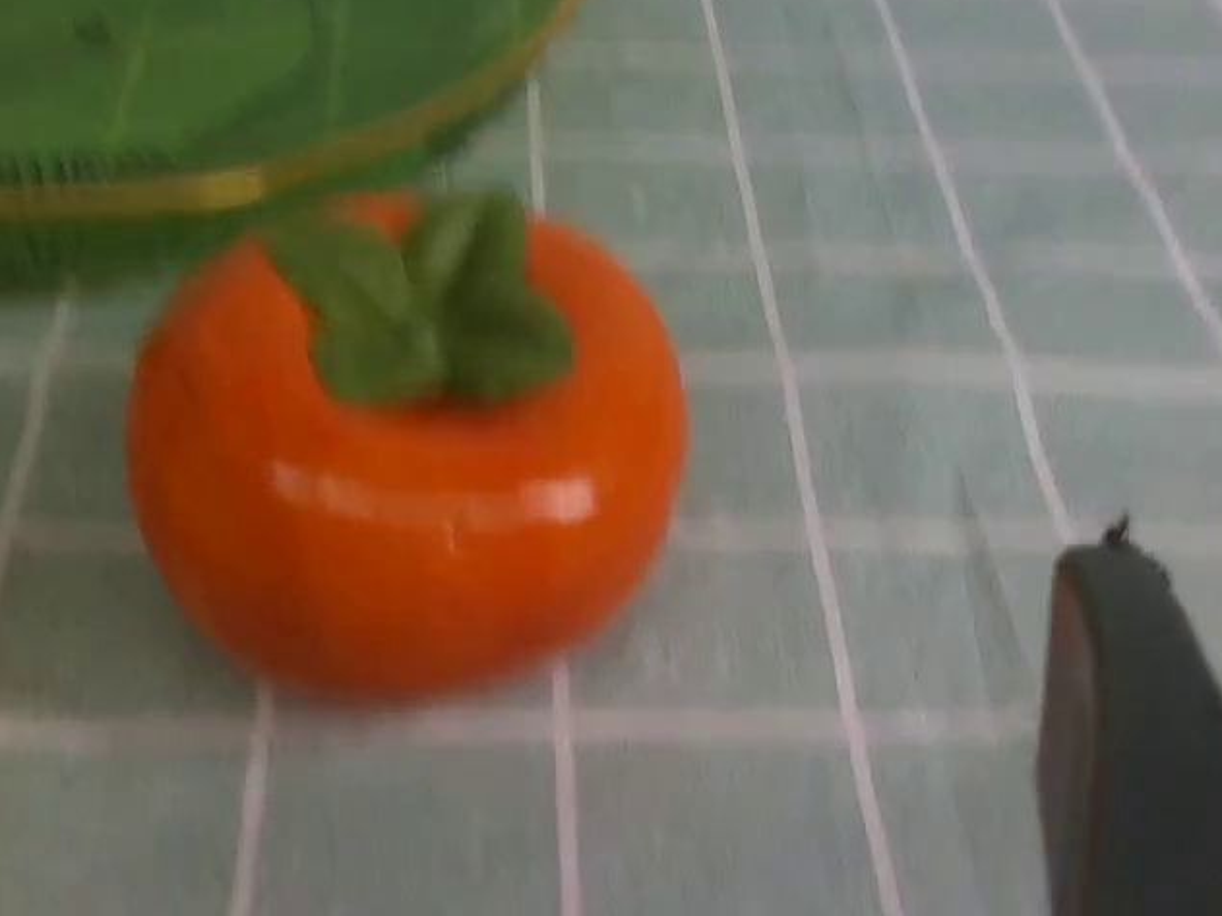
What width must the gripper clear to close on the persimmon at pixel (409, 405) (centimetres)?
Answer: 8.5
